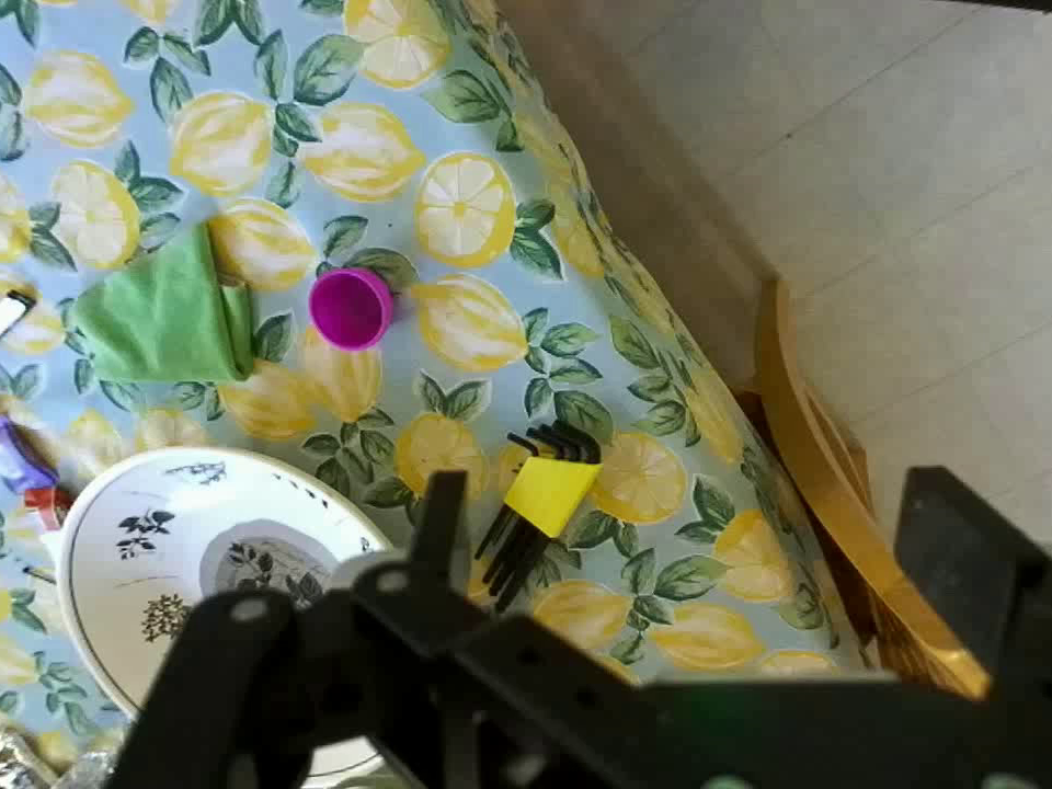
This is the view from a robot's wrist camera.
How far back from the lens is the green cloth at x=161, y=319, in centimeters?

62.4 cm.

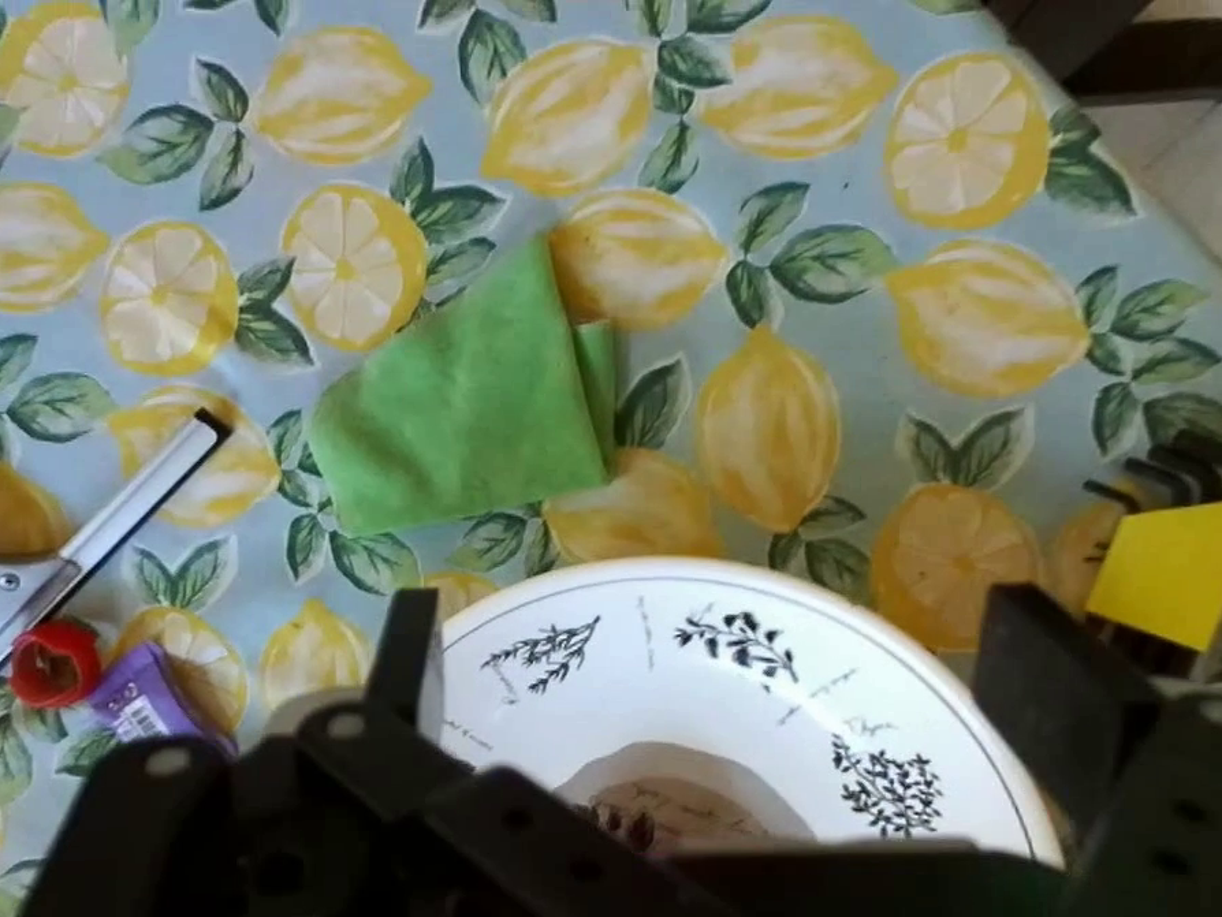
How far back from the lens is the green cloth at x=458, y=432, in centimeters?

47.8 cm.

